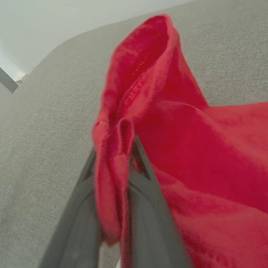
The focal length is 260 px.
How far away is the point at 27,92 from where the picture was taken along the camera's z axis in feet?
1.703

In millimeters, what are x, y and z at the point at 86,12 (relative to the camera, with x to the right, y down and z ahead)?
(-135, -341, 727)

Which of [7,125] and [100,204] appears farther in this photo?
[7,125]

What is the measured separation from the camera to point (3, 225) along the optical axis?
0.289m

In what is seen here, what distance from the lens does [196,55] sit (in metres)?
0.280

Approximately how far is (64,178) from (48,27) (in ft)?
2.388

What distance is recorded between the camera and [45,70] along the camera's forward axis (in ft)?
1.819

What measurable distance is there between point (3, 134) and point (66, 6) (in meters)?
0.472

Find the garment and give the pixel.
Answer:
[266,198]

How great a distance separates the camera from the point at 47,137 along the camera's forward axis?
0.344m

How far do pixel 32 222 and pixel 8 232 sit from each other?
3.8cm

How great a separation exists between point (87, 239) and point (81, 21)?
79.1 centimetres

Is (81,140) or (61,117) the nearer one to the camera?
(81,140)

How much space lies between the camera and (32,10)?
81.7 cm

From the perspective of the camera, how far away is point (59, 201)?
25.5 cm

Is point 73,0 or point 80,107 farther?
point 73,0

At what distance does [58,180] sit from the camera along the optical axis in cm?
27.5

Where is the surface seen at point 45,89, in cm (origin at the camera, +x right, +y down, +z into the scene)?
(-16.0, -8.1, 46.9)
